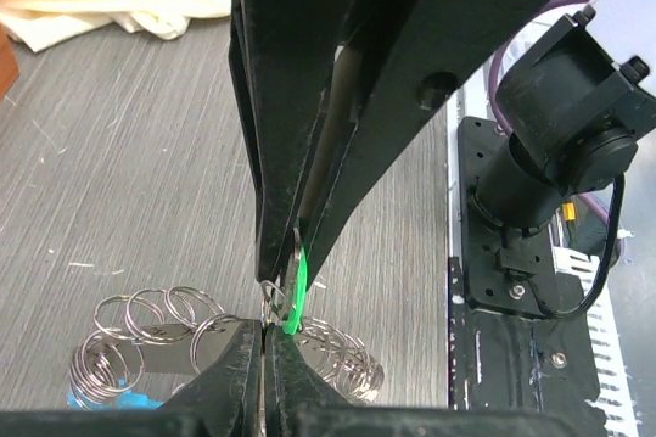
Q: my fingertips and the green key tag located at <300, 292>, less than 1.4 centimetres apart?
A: no
